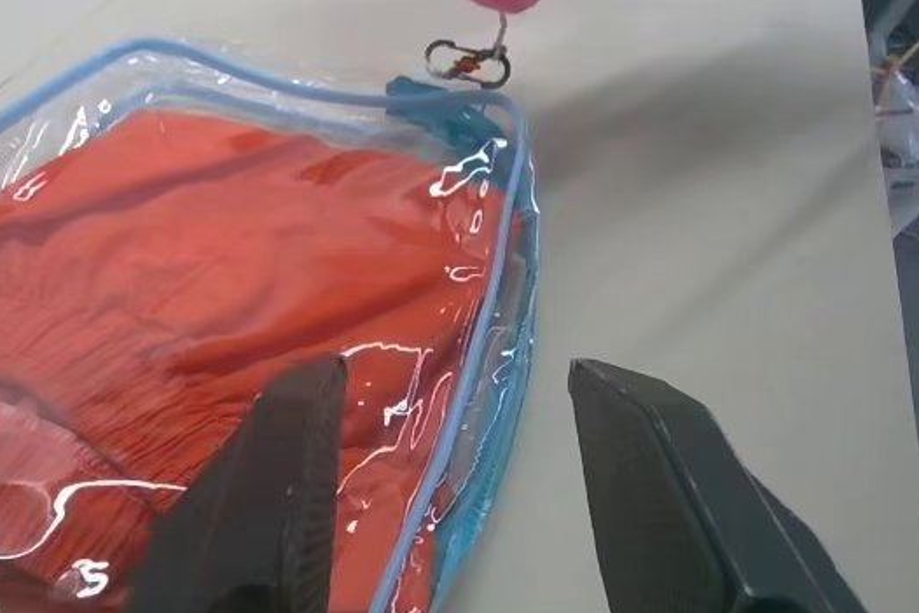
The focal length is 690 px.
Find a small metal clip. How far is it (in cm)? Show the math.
Location: (470, 60)
Edges: (425, 59), (505, 50)
Apparent size = √((505 - 425)² + (59 - 50)²) = 81 px
True size ≈ 3.8 cm
Distance = focal length × true size / apparent size = 690 × 3.8 / 81 = 32.4 cm
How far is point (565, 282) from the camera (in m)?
0.24
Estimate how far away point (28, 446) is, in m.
0.16
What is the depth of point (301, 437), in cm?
7.3
